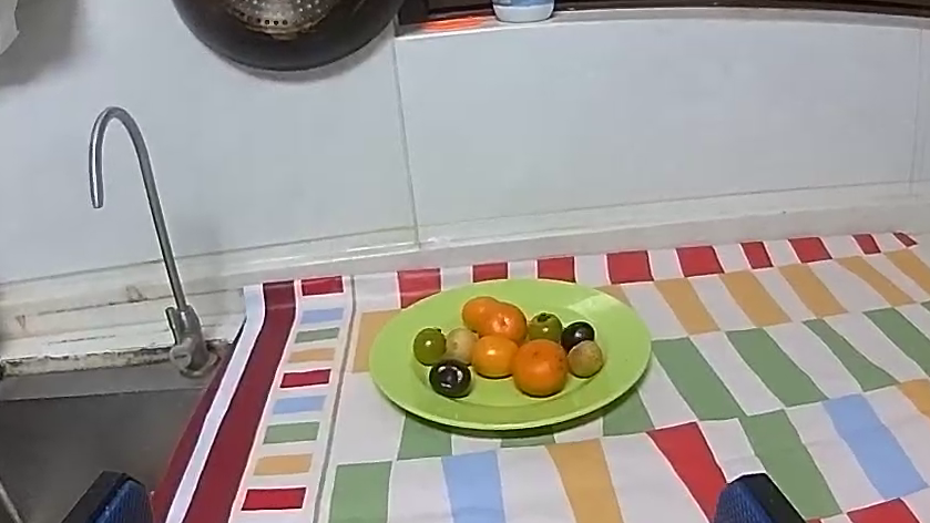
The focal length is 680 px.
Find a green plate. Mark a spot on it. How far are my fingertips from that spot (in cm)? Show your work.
Where the fingertips would meet: at (431, 462), depth ≈ 13.1 cm
Green plate: at (493, 404), depth ≈ 47.9 cm
Ahead = object depth − fingertip depth = 47.9 − 13.1 = 34.8 cm
Right of the fingertips ≈ 4.4 cm
Down from the fingertips ≈ 5.1 cm
Distance = √(ahead² + right² + down²) = √(34.8² + 4.4² + 5.1²) = 35.4 cm
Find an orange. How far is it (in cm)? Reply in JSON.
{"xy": [542, 370], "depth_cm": 47.1}
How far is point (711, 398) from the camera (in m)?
0.459
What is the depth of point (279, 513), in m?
0.404
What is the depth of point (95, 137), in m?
0.428
